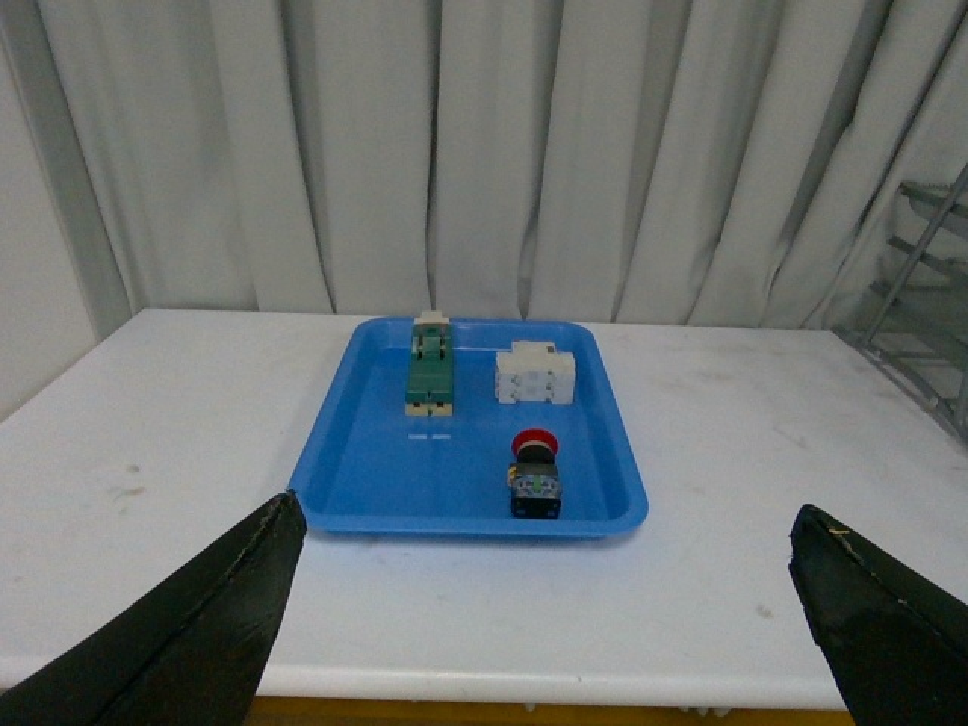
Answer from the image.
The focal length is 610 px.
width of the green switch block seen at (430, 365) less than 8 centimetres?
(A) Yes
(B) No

(A) Yes

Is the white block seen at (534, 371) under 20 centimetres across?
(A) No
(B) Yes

(B) Yes

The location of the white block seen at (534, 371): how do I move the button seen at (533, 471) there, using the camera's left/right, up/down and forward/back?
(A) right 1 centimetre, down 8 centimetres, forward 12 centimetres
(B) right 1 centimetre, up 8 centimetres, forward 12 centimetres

(B) right 1 centimetre, up 8 centimetres, forward 12 centimetres

